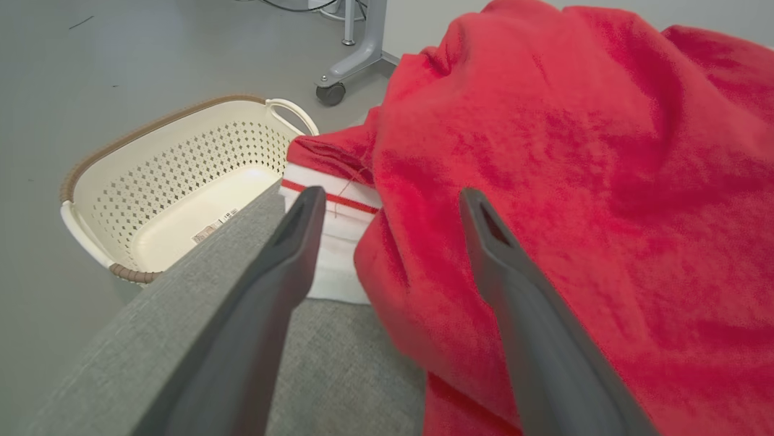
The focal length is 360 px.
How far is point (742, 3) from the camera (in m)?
0.455
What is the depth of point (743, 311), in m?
0.093
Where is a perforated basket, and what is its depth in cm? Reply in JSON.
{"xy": [181, 190], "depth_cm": 56.1}
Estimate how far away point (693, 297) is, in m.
0.099
